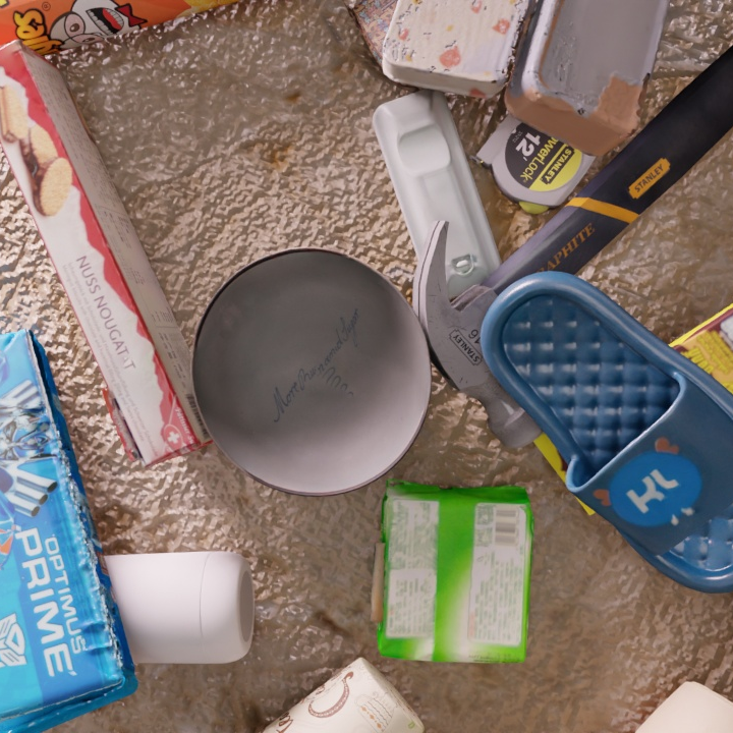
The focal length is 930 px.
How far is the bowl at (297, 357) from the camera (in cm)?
58.8
